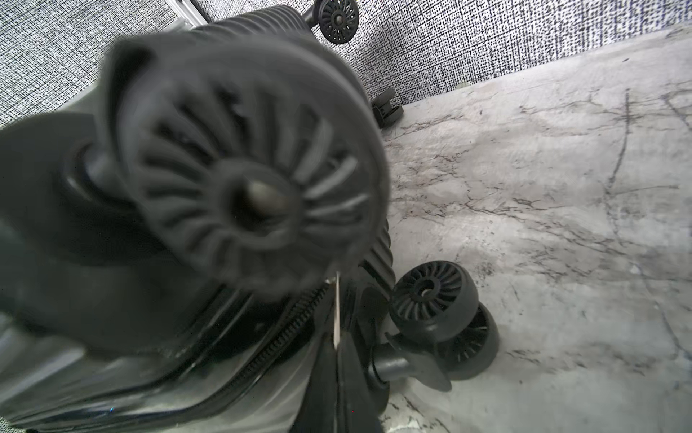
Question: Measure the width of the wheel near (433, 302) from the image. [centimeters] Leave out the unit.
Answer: 4.6

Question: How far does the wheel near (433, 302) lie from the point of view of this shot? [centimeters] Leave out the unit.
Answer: 12.9

